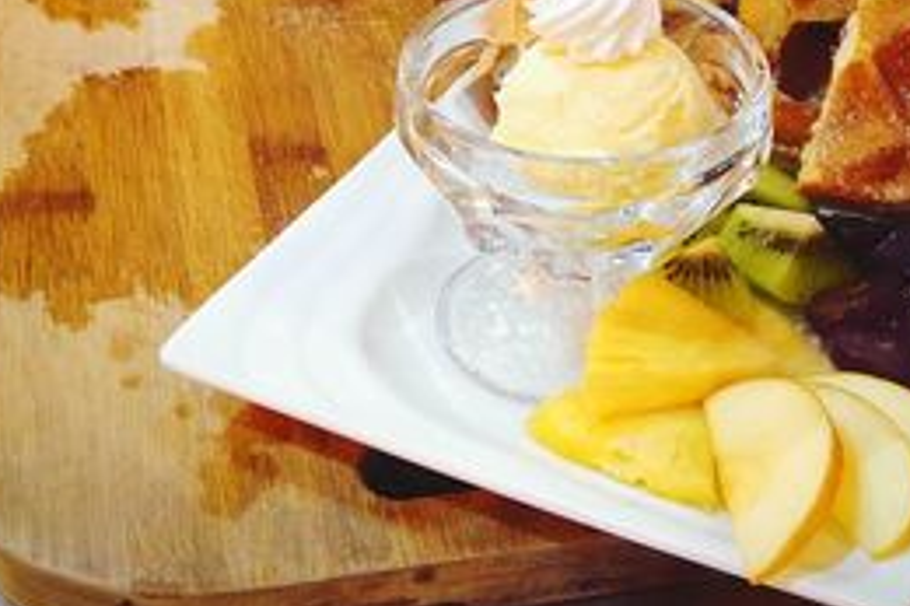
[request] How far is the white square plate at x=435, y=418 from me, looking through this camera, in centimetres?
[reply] 76.7 cm
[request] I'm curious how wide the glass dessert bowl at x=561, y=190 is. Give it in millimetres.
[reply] 118 mm
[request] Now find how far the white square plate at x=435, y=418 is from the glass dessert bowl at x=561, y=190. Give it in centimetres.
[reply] 6.9 cm
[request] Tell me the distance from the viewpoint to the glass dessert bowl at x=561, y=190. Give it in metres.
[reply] 0.776 m
